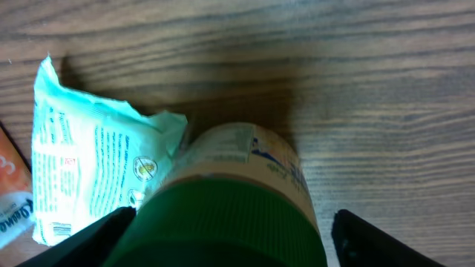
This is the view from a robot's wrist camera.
(1) Check whether the orange packet sits less than 10 cm away from the jaw tips. Write 1 for yes and 0 for no.
Solution: 0
